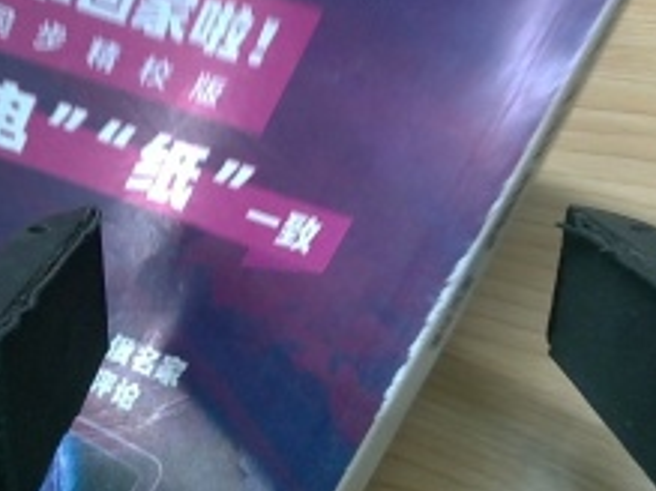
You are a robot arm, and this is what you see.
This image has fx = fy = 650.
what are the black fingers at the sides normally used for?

gripping and picking things up

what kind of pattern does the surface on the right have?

light wood grain

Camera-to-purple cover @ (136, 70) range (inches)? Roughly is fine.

5 in

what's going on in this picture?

a glossy purple book or magazine with white chinese text on pink banners lies on a wooden surface, with two black gripper fingers on either side of its edge.

